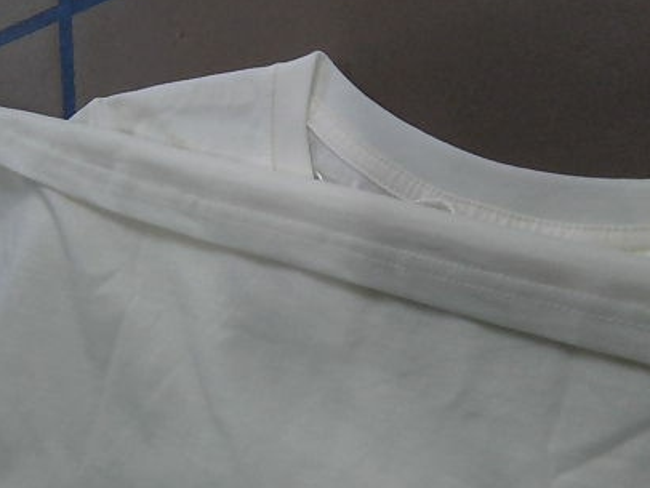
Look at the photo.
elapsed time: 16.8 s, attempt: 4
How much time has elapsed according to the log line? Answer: 16.8 seconds
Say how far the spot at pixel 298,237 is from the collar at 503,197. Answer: 89 mm.
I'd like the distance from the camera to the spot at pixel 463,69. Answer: 306 mm.
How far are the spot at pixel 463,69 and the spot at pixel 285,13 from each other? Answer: 92 mm.
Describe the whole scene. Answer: A white or cream garment, which looks like a shirt, lies on a dark brownish-grey surface. A stitched hem stretches diagonally across it, with a curved neckline showing behind. Blue lines cross the surface in the upper left corner.
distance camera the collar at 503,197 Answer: 293 mm.
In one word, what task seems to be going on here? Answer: Folding
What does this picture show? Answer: It shows a close-up of a pale, off-white shirt lying partly folded on a dark surface marked with blue lines.
